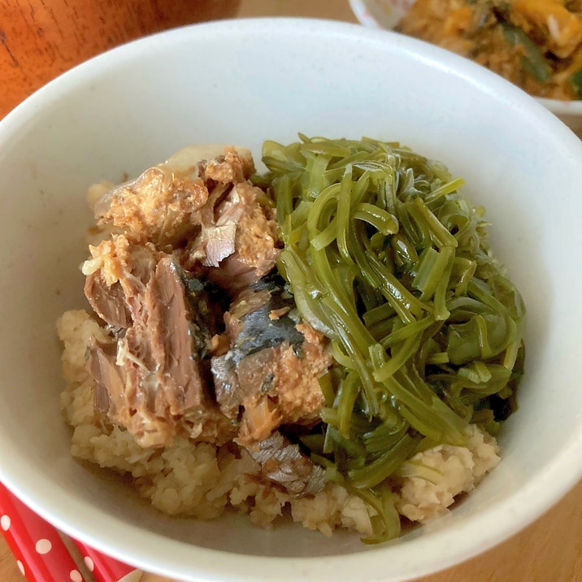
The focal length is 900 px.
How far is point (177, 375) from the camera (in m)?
0.182
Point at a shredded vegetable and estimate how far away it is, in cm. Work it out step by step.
Pixel: (394, 307)
Edges: (355, 141), (397, 535)
Span in pixels = √((397 − 355)² + (535 − 141)²) = 396 px
Physical span ≈ 8.5 cm
Depth = focal length × physical span ÷ span in pixels = 900 × 8.5 ÷ 396 = 19.3 cm
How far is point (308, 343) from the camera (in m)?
0.187
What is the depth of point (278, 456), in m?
0.188
